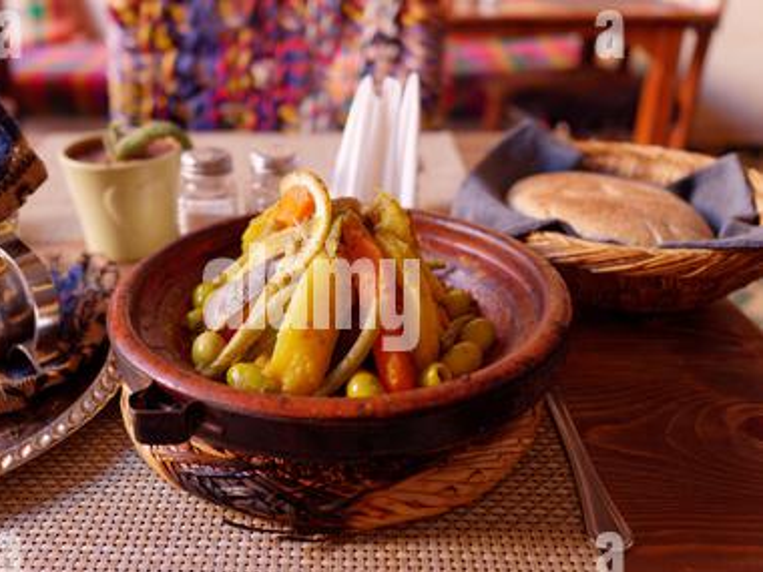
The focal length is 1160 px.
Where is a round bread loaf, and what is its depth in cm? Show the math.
Location: (609, 207)
Opposite edges: (511, 191), (709, 229)
Span in pixels = sqrt((709 - 511)**2 + (229 - 191)**2) = 202 px
Physical span ~ 15.5 cm
Distance = focal length * physical span / span in pixels = 1160 * 15.5 / 202 = 89.0 cm
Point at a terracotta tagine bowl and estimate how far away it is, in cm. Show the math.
Location: (338, 418)
Opposite edges: (121, 374), (563, 342)
Span in pixels = sqrt((563 - 121)**2 + (374 - 342)**2) = 443 px
Physical span ~ 23.5 cm
Distance = focal length * physical span / span in pixels = 1160 * 23.5 / 443 = 61.5 cm
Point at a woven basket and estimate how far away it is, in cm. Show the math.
Location: (346, 480)
Opposite edges: (161, 476), (519, 460)
Span in pixels = sqrt((519 - 161)**2 + (476 - 460)**2) = 358 px
Physical span ~ 19.6 cm
Distance = focal length * physical span / span in pixels = 1160 * 19.6 / 358 = 63.5 cm
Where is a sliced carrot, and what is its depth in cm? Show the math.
Location: (382, 358)
Opposite edges: (352, 217), (402, 390)
Span in pixels = sqrt((402 - 352)**2 + (390 - 217)**2) = 180 px
Physical span ~ 10.3 cm
Distance = focal length * physical span / span in pixels = 1160 * 10.3 / 180 = 66.4 cm
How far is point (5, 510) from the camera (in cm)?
67.6
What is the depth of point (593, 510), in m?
0.66
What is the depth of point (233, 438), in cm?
60.8
